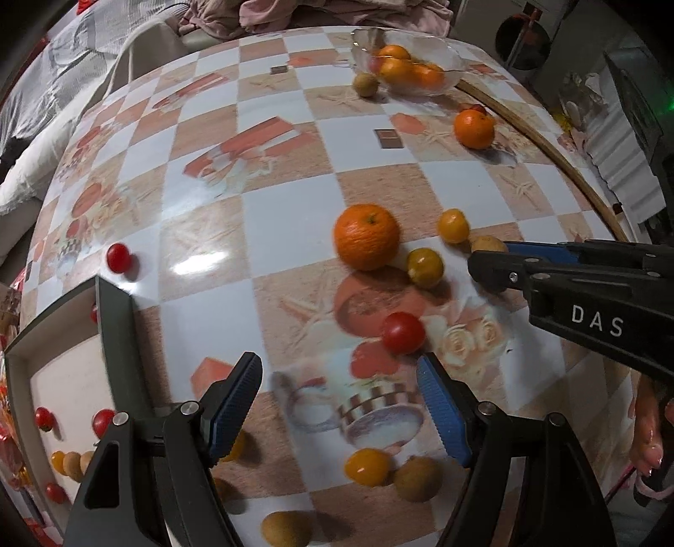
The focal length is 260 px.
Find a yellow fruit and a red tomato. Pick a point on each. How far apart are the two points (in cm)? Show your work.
Yellow fruit: at (424, 264), depth ≈ 13.4 cm
Red tomato: at (403, 333), depth ≈ 12.1 cm
Gap across the image ≈ 3.7 cm
Depth gap = 13.4 - 12.1 = 1.3 cm
Total distance = √(gap across the image² + depth gap²) = √(3.7² + 1.3²) = 3.9 cm
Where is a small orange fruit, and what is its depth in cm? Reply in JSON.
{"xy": [453, 224], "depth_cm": 14.2}
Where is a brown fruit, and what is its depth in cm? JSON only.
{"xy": [417, 481], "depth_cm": 9.6}
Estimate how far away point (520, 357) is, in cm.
13.6
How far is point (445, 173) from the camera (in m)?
0.175
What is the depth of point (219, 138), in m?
0.177
